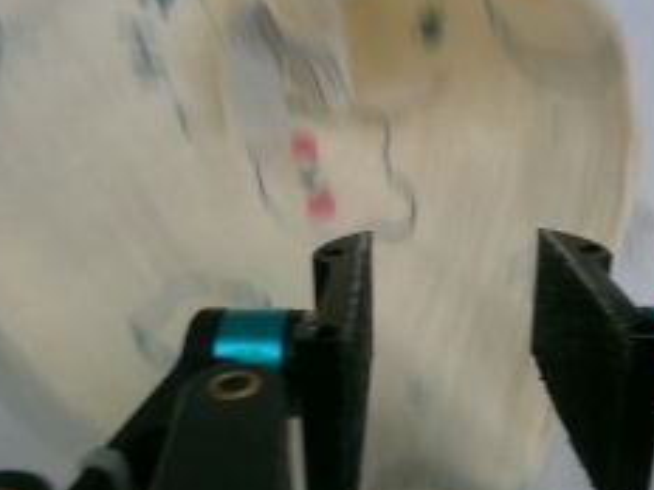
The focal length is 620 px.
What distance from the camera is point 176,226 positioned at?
0.15 meters

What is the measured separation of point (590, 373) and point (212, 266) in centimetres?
8.8

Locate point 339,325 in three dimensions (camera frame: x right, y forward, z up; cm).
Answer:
(0.2, 7.4, -1.0)

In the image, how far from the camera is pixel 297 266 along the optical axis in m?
0.14

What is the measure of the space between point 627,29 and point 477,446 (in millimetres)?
179

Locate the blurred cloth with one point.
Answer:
[145, 136]

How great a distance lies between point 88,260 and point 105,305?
0.55 inches

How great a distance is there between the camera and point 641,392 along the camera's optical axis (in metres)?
0.07

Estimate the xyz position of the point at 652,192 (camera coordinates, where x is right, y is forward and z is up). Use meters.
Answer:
(0.101, 0.181, 0.016)

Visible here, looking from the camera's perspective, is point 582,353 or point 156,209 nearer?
point 582,353

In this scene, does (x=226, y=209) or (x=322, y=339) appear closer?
(x=322, y=339)

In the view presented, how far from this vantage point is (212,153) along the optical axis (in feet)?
0.52

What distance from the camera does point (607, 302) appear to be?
75mm

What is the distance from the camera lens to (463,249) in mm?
142

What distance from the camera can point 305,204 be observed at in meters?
0.14

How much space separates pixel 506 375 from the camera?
13.3cm

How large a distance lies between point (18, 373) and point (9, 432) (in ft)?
0.04
